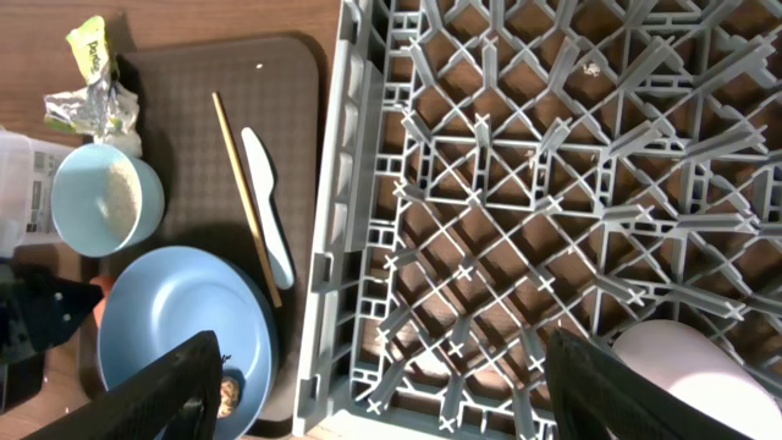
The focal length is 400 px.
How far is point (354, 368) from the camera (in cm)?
37.1
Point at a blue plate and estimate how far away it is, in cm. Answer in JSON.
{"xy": [183, 293], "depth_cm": 43.1}
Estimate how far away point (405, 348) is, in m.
0.373
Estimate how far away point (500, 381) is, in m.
0.348
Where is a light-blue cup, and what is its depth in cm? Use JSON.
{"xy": [80, 188], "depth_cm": 44.5}
